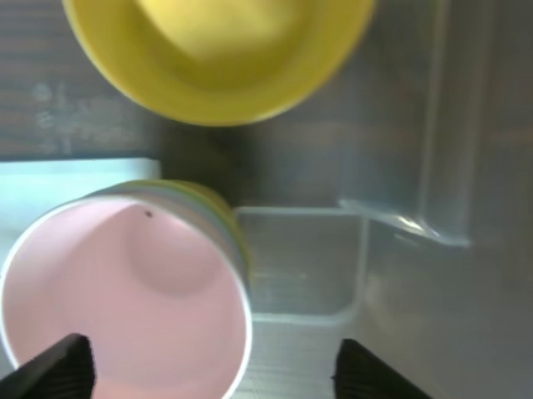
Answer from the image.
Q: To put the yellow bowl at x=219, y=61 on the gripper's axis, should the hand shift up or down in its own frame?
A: Go up.
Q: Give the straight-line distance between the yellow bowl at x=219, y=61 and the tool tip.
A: Around 6.1 inches to the yellow bowl at x=219, y=61.
